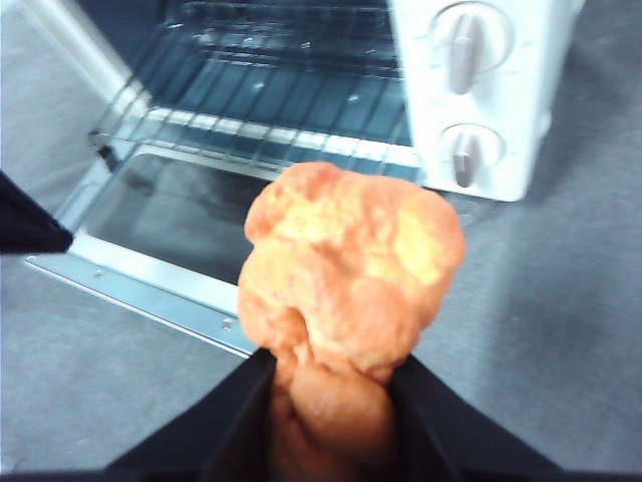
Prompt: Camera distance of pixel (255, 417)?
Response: 90 mm.

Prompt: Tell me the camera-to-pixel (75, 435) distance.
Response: 331 mm.

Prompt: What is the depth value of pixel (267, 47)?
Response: 435 mm.

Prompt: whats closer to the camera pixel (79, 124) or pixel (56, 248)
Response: Pixel (56, 248).

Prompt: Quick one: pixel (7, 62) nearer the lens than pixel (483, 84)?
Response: Nope.

